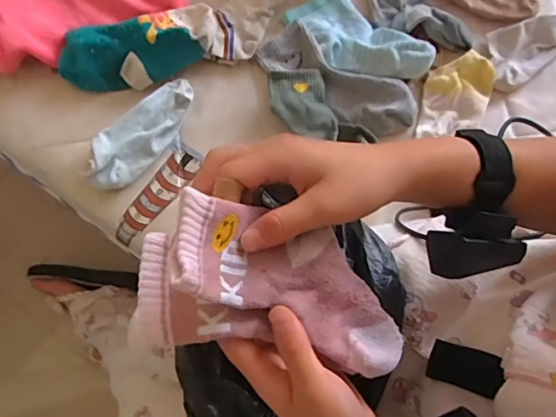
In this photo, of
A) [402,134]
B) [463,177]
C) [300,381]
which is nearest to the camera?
[300,381]

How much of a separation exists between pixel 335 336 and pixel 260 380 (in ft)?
0.179

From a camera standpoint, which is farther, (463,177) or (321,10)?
(321,10)

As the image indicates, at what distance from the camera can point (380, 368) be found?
31.6cm

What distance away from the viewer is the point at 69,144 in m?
0.630

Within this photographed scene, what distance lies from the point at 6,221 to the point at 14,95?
0.972 meters

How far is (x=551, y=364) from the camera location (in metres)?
0.272

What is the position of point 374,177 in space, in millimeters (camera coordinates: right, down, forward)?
(58, -19, 304)

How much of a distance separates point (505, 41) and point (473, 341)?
430 millimetres

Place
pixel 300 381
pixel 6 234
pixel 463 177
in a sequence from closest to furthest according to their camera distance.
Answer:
pixel 300 381 → pixel 463 177 → pixel 6 234

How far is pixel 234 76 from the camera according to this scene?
65.7 cm

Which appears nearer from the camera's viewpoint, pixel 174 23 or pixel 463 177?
pixel 463 177

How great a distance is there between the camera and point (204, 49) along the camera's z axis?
63.3cm

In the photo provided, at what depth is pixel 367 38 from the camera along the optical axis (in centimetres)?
64.7

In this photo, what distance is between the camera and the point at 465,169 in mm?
322

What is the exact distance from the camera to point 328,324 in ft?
1.051

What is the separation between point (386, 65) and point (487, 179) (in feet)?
1.109

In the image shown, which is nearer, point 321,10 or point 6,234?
point 321,10

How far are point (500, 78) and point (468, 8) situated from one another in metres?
0.107

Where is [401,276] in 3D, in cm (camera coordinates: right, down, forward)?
(11.3, 6.2, 45.8)

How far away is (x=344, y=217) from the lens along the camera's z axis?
300mm

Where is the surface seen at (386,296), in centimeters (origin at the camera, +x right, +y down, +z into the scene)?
(9.4, 7.6, 43.4)

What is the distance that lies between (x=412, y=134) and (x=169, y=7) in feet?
1.155
